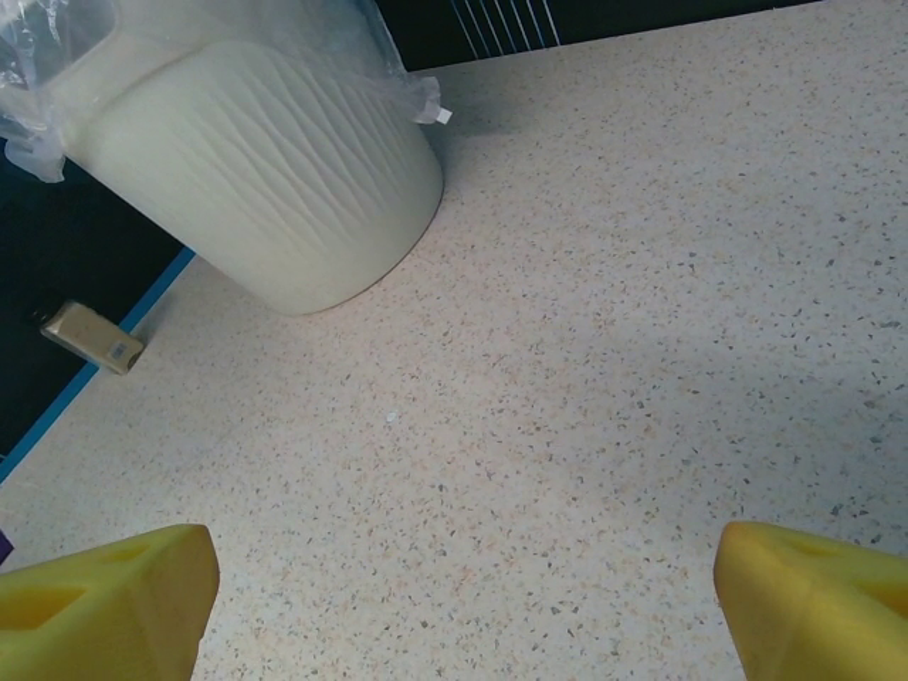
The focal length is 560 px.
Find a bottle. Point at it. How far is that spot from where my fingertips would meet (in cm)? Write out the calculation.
Where the fingertips would meet: at (464, 552), depth ≈ 9.3 cm
Bottle: at (67, 322), depth ≈ 55.6 cm
Ahead = object depth - fingertip depth = 55.6 - 9.3 = 46.3 cm
Right of the fingertips ≈ -39.5 cm
Down from the fingertips ≈ -5.8 cm
Straight-line distance = √(ahead² + right² + down²) = √(46.3² + (-39.5)² + (-5.8)²) = 61.1 cm
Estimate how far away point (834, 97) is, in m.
0.355
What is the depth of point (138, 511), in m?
0.453
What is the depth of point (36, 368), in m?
0.664
